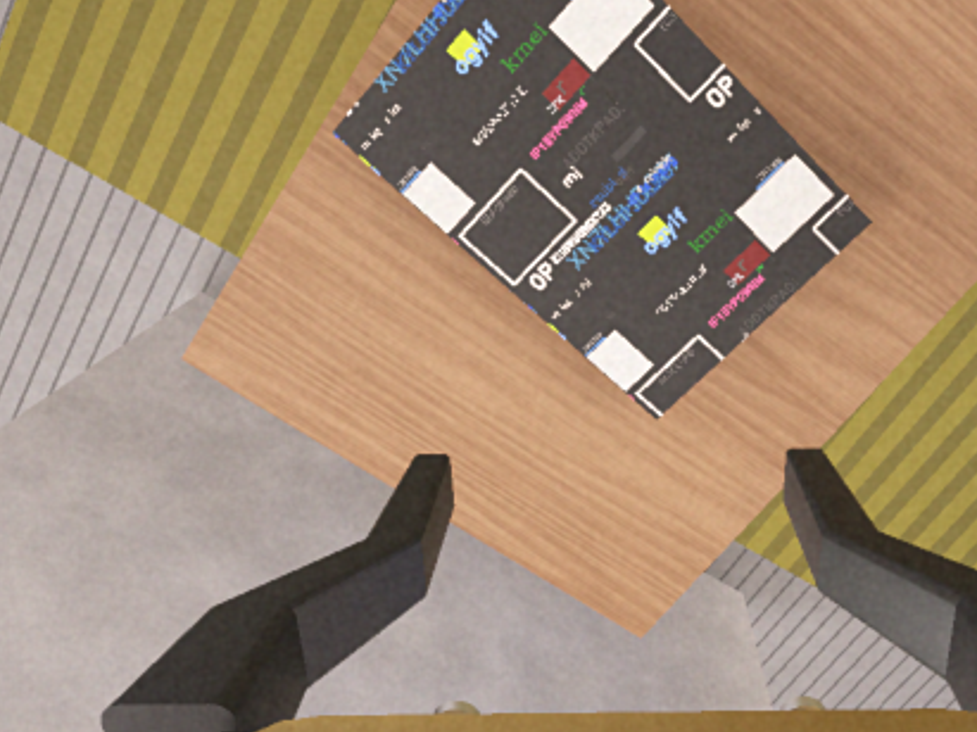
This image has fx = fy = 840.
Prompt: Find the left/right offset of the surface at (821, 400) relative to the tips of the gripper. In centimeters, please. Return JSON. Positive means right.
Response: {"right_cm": 13}

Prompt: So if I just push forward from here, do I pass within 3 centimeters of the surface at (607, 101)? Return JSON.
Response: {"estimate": false}

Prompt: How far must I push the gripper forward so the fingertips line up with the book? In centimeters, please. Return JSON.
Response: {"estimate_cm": 30}

